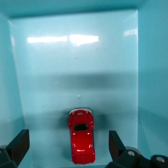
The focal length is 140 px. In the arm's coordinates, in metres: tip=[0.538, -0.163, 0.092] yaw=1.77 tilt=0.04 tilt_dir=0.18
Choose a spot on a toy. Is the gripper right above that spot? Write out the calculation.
Toy: at (81, 140)
Going straight down, the gripper lands at: (73, 108)
Error right in the picture ≈ 0.015 m
Error up in the picture ≈ -0.044 m
Picture right, in the arm's axes = (cos(yaw), sin(yaw)) = (cos(1.77), sin(1.77)) = (-0.198, 0.980)
Picture up, in the arm's axes = (-sin(yaw), cos(yaw)) = (-0.980, -0.198)
Move = error right * picture right + error up * picture up = 0.015 * (-0.198, 0.980) + (-0.044) * (-0.980, -0.198) = (0.040, 0.023) m
Target = tip + move = (0.538, -0.163) + (0.040, 0.023) = (0.578, -0.140) m
Length of the move = sqrt(0.040^2 + 0.023^2) = 0.046 m
Lined up (within 0.02 m)? 0.046 >= 0.02, so no
